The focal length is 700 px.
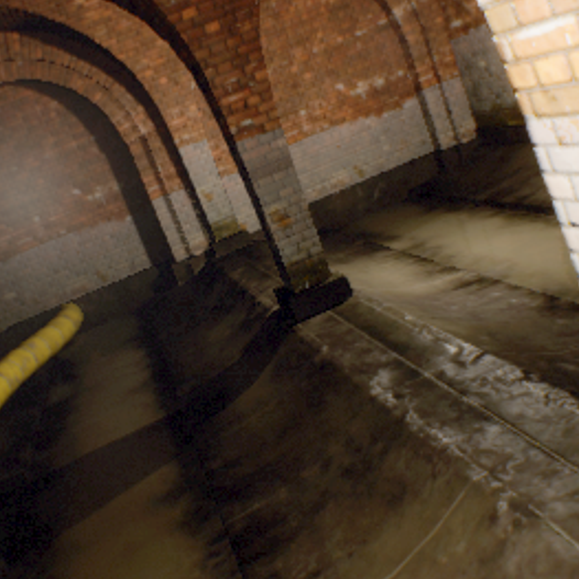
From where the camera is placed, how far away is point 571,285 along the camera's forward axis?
675cm

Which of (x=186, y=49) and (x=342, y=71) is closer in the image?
(x=186, y=49)

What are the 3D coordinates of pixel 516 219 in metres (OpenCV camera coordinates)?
(2.86, -0.93, 9.25)

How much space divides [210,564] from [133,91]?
8.02m

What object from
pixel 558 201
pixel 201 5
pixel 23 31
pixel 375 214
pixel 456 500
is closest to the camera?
pixel 558 201

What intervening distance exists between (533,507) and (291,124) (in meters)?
9.43

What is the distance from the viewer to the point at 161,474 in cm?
600

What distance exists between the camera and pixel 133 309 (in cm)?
1196

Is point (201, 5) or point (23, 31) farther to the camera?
point (23, 31)

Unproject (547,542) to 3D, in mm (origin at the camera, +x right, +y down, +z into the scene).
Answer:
(1077, 1065, 3143)

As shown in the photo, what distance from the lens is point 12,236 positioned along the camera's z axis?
37.0 feet

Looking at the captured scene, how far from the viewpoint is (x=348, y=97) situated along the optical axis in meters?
12.1

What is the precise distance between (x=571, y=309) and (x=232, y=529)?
3288mm

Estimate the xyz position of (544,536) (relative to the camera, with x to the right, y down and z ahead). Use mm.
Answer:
(1082, 1050, 3182)

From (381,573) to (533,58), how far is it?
2.68 metres

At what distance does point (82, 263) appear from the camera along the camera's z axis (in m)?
11.7

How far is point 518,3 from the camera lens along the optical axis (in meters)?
2.03

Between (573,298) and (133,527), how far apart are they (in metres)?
4.23

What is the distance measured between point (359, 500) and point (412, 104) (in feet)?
31.1

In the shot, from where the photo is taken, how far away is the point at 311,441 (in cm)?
515

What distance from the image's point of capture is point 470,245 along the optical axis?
8891 millimetres

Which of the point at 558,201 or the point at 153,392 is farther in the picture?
the point at 153,392

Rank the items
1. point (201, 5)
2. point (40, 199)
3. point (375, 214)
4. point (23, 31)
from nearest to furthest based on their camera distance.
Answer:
point (201, 5), point (23, 31), point (40, 199), point (375, 214)
